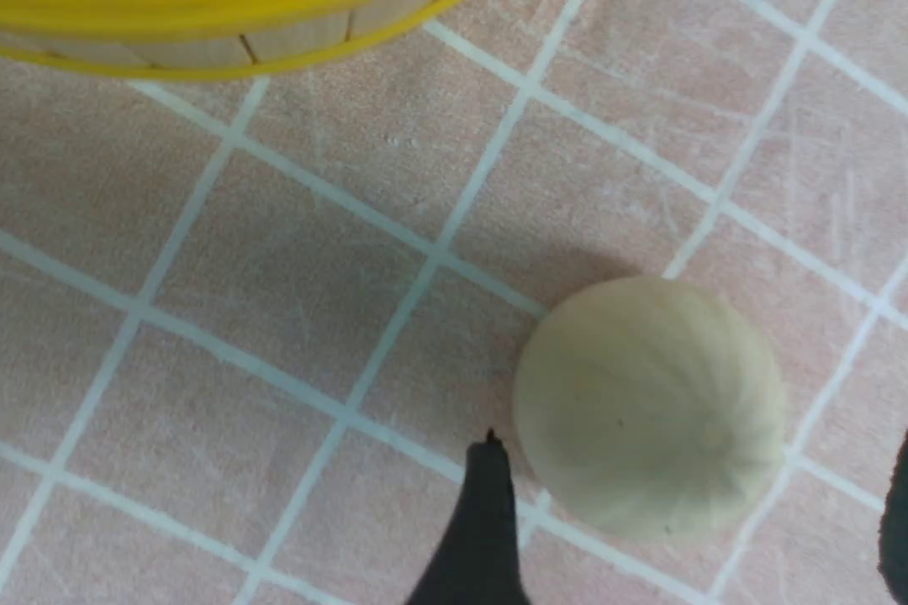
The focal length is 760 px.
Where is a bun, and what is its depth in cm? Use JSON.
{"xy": [646, 403], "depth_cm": 14.0}
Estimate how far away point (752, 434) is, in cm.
14.2
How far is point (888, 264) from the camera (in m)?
0.173
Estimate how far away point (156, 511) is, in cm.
16.7
